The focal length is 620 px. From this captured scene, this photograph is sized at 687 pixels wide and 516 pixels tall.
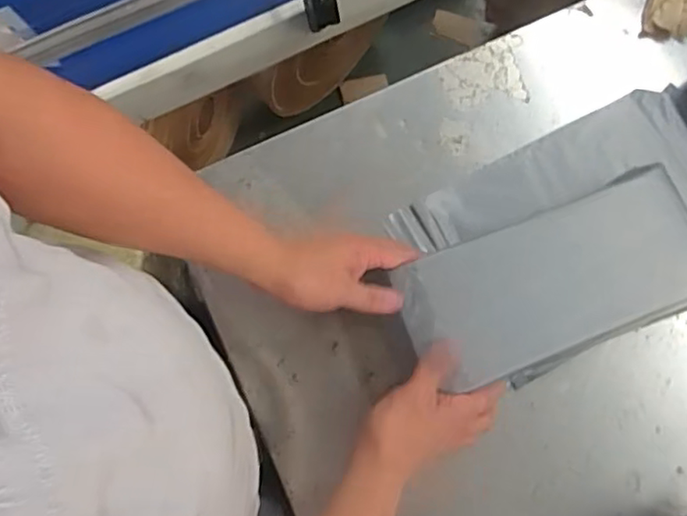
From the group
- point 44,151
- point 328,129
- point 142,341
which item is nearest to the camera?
point 142,341

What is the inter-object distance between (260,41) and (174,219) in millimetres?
574

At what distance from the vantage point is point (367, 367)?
65.9cm

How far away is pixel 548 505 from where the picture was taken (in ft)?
2.072

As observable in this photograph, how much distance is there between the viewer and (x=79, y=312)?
12.77 inches

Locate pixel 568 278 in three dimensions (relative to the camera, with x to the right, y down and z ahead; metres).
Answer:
(0.221, 0.019, 0.602)

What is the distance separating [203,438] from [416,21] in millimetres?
1561

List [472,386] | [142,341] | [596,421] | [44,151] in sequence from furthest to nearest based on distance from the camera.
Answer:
[596,421]
[472,386]
[44,151]
[142,341]

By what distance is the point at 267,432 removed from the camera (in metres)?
0.645

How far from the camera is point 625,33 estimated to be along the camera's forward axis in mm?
743

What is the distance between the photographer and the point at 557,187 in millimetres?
701

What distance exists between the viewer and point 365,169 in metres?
0.708

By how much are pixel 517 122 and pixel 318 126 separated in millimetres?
235

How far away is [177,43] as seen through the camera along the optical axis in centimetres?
94.7

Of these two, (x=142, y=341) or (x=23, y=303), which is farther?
(x=142, y=341)

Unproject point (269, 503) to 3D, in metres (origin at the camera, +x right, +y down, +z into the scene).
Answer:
(-0.071, 0.238, 0.632)

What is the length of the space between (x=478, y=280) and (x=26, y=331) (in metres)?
0.416

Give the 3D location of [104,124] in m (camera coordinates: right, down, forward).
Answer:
(-0.171, -0.096, 0.452)

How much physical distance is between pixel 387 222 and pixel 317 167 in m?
0.103

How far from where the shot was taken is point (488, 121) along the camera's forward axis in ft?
2.374

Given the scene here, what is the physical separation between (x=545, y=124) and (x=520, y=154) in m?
0.049

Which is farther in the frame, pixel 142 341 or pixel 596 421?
pixel 596 421

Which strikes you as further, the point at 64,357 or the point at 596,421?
the point at 596,421
